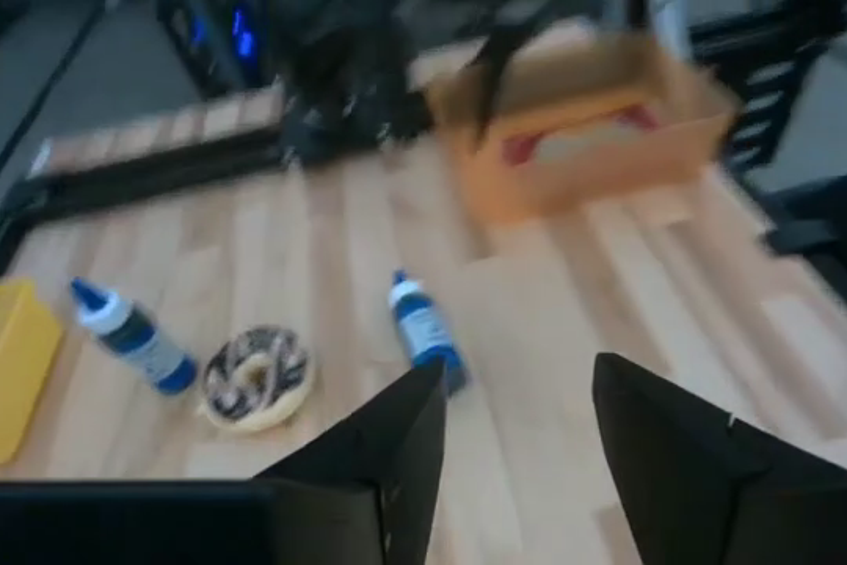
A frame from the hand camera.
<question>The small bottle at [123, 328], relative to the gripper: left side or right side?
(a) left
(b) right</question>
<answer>(a)</answer>
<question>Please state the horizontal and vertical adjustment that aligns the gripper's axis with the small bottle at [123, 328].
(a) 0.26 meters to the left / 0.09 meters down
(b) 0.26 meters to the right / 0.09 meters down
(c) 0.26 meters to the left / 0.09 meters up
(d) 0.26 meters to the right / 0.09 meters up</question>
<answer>(a)</answer>
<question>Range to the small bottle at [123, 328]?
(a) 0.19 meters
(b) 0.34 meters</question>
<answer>(b)</answer>
